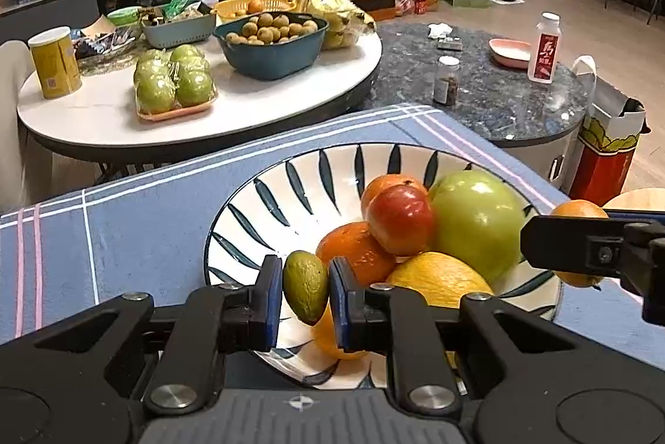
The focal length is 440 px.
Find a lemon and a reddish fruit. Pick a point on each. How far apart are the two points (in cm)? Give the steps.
Lemon: at (443, 278), depth: about 17.0 cm
Reddish fruit: at (401, 220), depth: about 18.7 cm
Gap in the image plane: about 2.7 cm
Depth gap = 18.7 - 17.0 = 1.7 cm
Distance = sqrt(gap in the image plane^2 + depth gap^2) = sqrt(2.7^2 + 1.7^2) = 3.2 cm
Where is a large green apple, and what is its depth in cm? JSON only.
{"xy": [479, 215], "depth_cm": 19.3}
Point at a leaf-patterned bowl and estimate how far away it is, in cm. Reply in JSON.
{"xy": [283, 212], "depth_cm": 26.4}
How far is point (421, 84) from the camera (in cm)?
90.3
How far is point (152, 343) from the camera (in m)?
0.088
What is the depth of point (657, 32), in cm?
273.1
